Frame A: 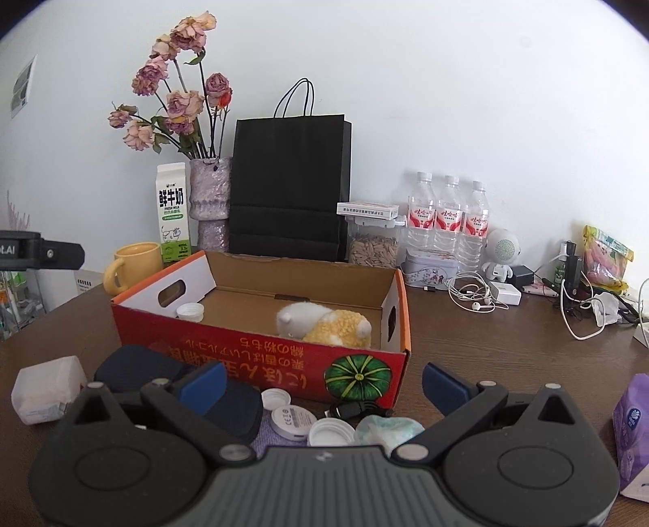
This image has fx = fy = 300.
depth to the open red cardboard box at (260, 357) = 10.3 in
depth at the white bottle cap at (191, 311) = 15.5 in
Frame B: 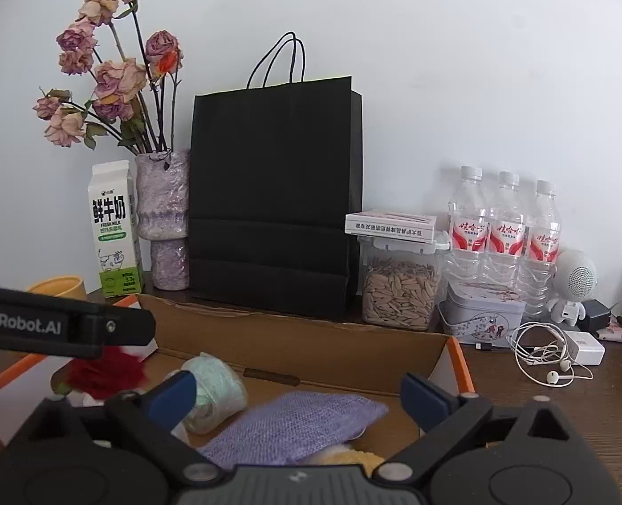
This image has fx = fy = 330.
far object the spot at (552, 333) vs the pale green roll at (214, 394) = The spot at (552, 333)
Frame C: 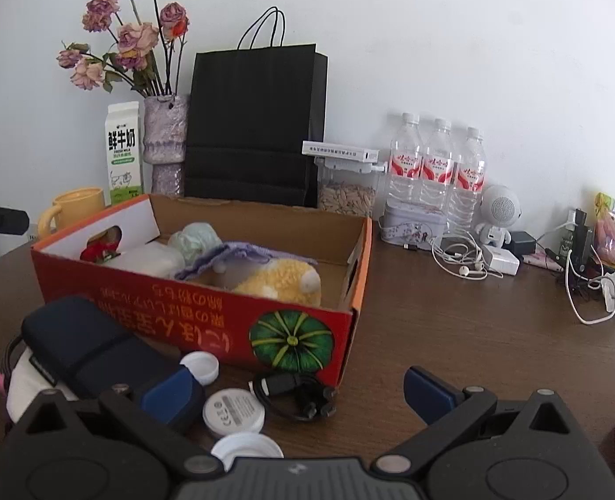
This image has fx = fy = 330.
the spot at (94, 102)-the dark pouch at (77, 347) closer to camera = The dark pouch at (77, 347)
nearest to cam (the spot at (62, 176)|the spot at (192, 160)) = The spot at (192, 160)
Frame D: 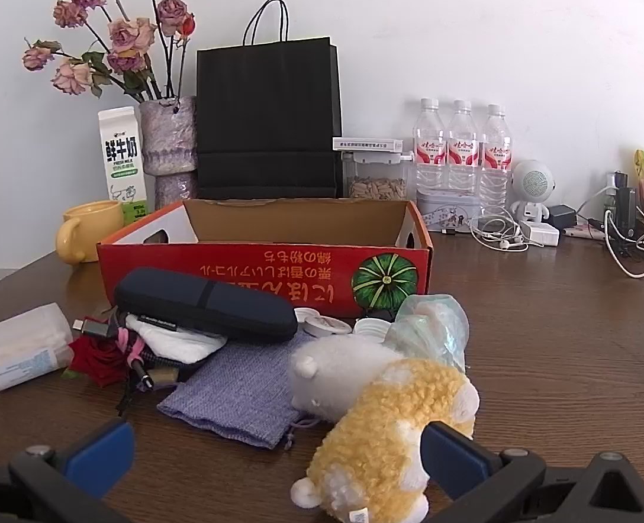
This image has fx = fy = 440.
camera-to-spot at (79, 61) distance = 25.5 in
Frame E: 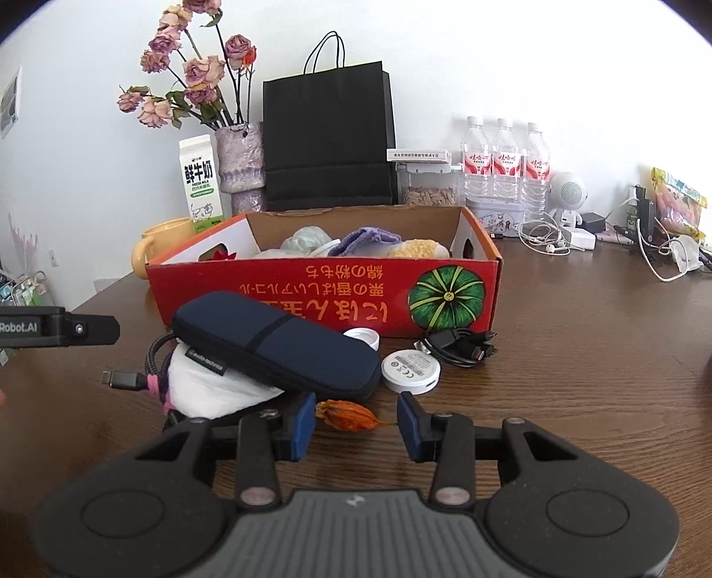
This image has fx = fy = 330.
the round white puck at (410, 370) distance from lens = 8.5 in
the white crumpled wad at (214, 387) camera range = 6.9 in
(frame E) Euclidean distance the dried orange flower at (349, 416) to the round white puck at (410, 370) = 3.2 in
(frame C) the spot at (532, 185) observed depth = 21.6 in
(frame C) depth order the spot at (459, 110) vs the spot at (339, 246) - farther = The spot at (459, 110)
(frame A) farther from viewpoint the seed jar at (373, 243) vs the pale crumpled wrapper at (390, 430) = The seed jar
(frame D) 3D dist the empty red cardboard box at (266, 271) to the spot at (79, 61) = 23.4 in
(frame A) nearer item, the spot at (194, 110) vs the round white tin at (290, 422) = The round white tin at (290, 422)
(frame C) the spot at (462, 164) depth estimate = 21.3 in
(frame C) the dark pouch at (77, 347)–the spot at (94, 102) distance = 35.3 in
